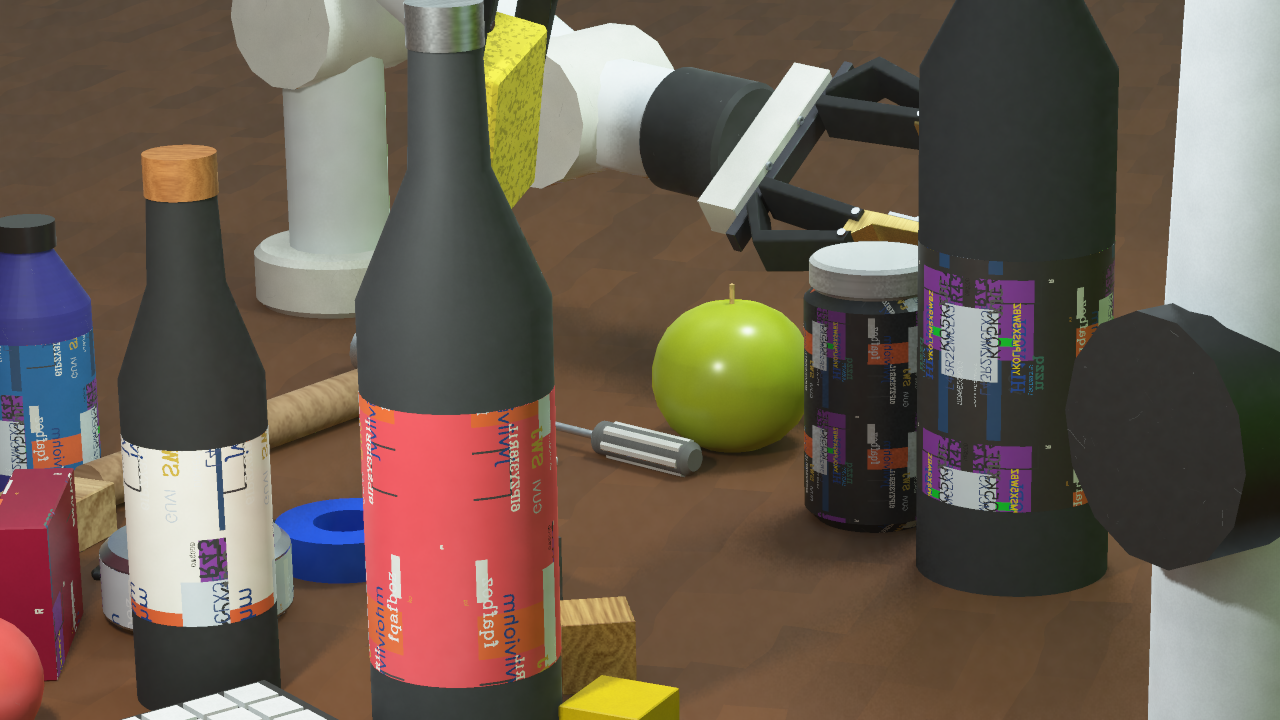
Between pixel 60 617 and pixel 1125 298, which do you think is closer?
pixel 60 617

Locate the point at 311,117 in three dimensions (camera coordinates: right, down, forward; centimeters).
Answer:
(-19.5, -14.4, 193.1)

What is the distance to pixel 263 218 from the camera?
86.62 inches

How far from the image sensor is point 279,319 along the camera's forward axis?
1944 millimetres

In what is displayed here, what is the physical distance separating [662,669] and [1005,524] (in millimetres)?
179

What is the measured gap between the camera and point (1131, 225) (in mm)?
2138

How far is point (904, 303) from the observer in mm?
1516

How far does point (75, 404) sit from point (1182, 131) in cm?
69.6

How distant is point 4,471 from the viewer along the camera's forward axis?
5.272 feet

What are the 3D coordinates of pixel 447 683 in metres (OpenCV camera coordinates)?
(-0.074, 0.125, 1.254)

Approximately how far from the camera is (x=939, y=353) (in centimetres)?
144.7

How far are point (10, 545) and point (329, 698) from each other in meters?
0.149

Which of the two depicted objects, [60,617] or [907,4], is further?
[907,4]

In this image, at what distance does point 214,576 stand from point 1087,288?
40.4 centimetres

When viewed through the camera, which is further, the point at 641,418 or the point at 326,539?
the point at 641,418

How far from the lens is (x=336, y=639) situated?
142.0cm

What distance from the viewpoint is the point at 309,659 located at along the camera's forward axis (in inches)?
55.02
